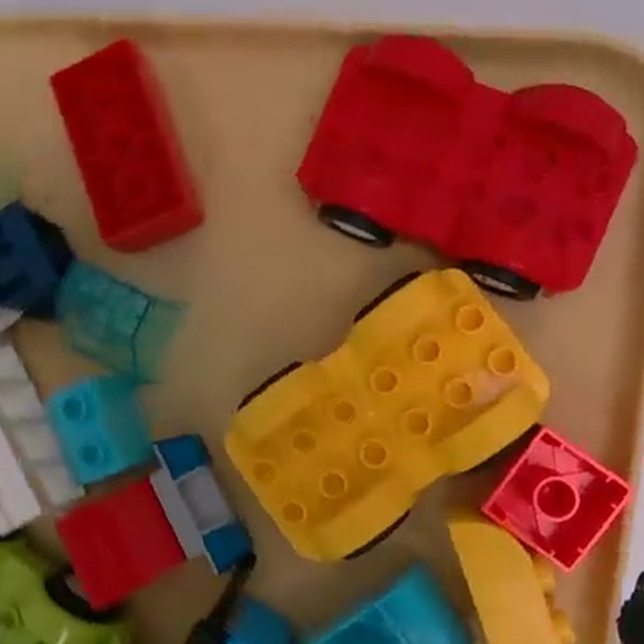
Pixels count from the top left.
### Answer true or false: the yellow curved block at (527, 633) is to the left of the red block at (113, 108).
false

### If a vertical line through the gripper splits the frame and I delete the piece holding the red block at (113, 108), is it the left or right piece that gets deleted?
left

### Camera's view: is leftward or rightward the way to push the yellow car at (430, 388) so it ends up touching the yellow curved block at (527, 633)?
rightward

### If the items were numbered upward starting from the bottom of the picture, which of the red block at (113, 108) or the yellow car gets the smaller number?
the yellow car

